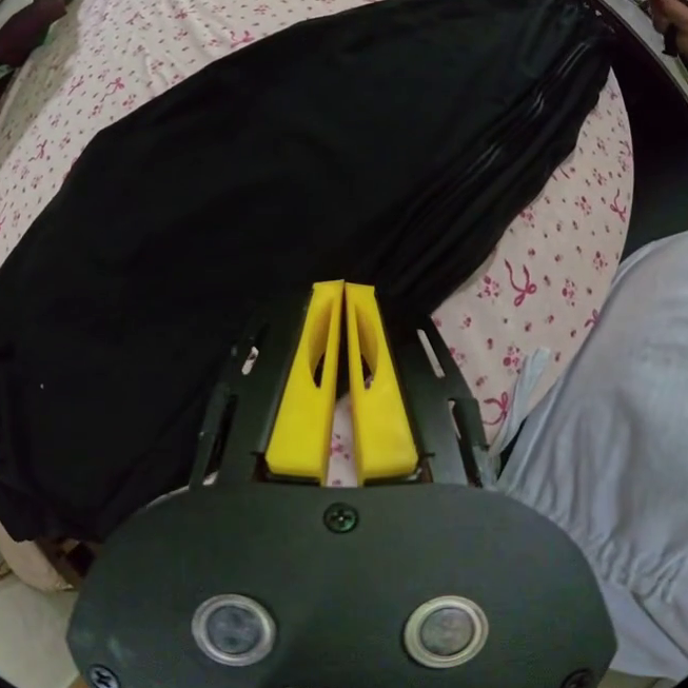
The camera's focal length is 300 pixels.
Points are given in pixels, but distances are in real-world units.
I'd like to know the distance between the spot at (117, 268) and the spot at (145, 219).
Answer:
about 44 millimeters
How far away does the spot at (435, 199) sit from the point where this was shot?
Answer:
about 198 millimeters
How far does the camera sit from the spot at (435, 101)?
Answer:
about 191 millimeters
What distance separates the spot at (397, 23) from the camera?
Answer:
about 182 millimeters
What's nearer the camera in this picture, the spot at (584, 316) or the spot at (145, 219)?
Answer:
the spot at (145, 219)
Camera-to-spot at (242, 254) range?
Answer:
about 196 millimeters
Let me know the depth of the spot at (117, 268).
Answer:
about 187 millimeters
